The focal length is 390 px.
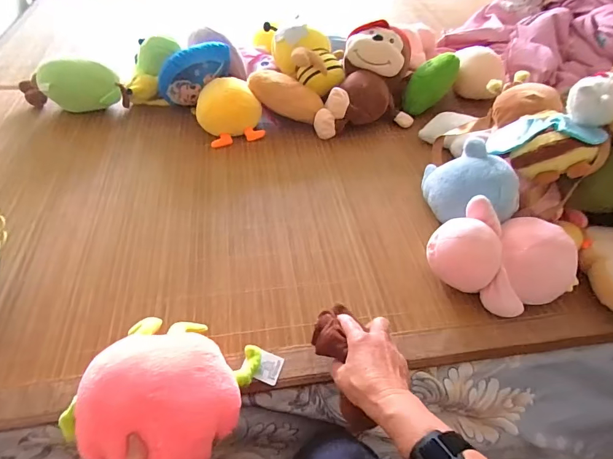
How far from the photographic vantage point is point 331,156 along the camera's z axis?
2.948 feet

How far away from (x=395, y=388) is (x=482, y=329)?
0.270m

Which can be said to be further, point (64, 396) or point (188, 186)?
point (188, 186)

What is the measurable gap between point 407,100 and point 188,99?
0.552m

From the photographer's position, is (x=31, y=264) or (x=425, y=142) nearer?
(x=31, y=264)

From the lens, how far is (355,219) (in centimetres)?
75.6

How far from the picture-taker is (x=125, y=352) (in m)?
0.462

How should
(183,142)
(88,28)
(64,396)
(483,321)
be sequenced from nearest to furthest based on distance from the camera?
(64,396)
(483,321)
(183,142)
(88,28)

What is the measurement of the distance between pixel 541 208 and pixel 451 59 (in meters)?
0.458

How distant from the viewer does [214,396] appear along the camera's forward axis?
45.0 cm

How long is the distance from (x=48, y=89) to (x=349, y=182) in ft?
2.363

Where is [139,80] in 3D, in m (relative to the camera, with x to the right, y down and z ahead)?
(-0.403, -0.360, 0.942)

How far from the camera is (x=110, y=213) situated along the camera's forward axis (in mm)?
735

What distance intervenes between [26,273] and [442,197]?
0.718 metres

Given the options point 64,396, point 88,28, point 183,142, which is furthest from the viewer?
point 88,28

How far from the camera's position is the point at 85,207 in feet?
2.454

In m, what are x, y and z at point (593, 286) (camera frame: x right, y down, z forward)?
(0.469, 0.094, 0.640)

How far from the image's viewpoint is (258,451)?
22.03 inches

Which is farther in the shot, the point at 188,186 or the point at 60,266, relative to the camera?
the point at 188,186

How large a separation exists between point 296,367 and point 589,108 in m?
0.614

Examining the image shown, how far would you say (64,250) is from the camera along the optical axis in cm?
67.3

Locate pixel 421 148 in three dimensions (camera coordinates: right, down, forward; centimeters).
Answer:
(27.4, -19.3, 93.6)

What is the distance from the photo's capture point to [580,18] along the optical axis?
3.776 feet
